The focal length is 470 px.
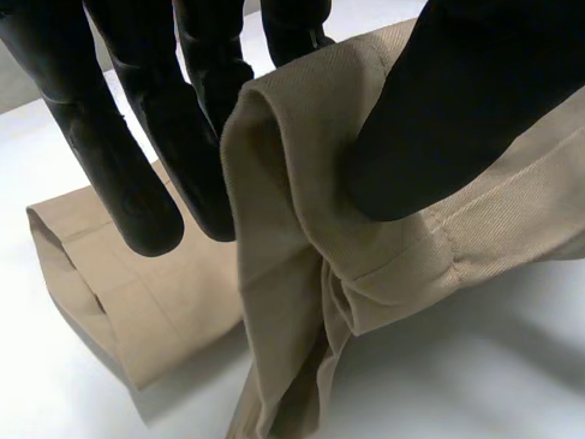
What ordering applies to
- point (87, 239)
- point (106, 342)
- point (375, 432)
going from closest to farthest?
1. point (375, 432)
2. point (106, 342)
3. point (87, 239)

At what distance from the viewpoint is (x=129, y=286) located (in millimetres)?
318

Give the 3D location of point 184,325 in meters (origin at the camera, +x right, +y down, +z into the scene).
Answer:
(-0.067, 0.066, 0.288)

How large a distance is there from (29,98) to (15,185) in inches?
13.23

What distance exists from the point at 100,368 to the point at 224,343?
0.08 metres

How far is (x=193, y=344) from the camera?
0.909 ft

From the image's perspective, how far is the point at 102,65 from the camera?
853 millimetres

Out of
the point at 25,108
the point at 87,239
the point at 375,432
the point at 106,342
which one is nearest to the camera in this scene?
the point at 375,432

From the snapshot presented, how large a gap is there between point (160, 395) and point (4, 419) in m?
0.10

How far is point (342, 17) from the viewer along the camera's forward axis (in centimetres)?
83.7

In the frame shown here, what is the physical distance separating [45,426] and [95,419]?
3.1 cm

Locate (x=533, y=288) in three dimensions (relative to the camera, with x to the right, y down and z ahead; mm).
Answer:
(148, 42, 291)

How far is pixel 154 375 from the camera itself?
0.854 ft

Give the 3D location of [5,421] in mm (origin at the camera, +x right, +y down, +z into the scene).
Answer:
(-172, 121, 268)

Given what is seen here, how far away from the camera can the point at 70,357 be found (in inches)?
11.87

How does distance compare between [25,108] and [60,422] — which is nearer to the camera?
[60,422]

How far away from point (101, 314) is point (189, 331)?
0.07 metres

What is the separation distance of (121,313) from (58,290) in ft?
0.24

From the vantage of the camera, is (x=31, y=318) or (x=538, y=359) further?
(x=31, y=318)

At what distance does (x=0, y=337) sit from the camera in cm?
32.8

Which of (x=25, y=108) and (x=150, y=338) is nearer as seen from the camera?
(x=150, y=338)

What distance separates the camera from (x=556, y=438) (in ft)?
0.71

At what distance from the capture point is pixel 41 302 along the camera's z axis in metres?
0.35
